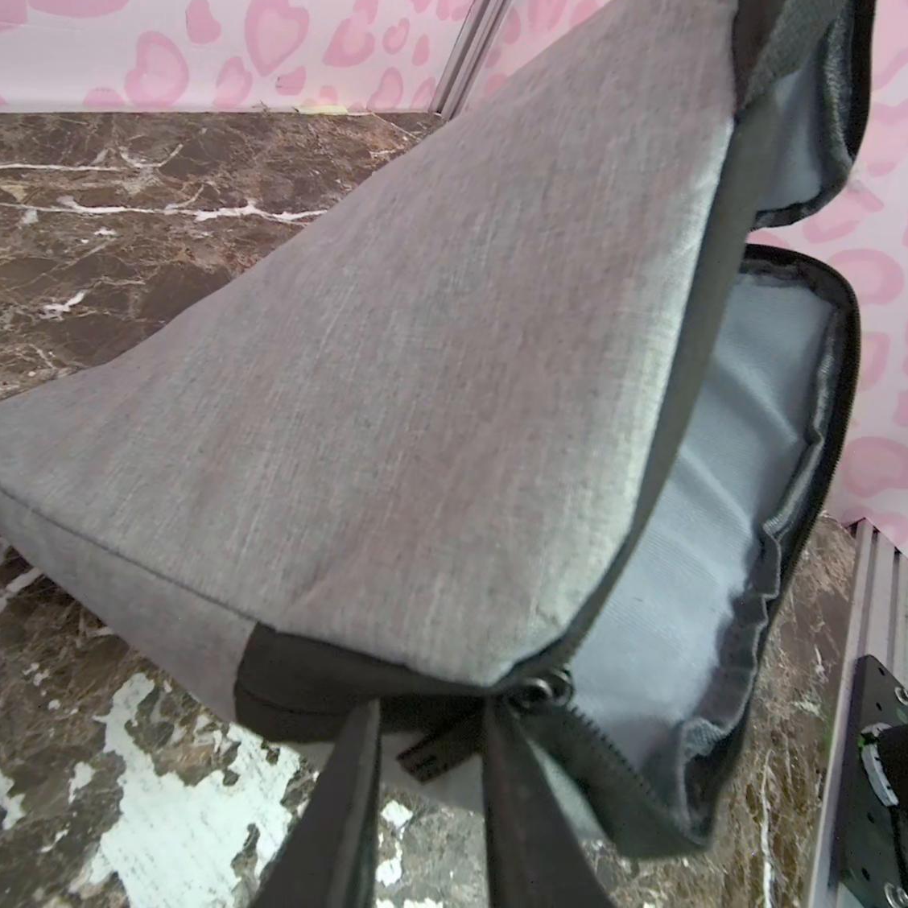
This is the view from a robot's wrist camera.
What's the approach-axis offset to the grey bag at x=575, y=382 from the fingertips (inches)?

1.1

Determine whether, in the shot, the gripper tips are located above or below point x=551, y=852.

above

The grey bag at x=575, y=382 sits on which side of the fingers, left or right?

right

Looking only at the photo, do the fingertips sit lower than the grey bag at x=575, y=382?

yes

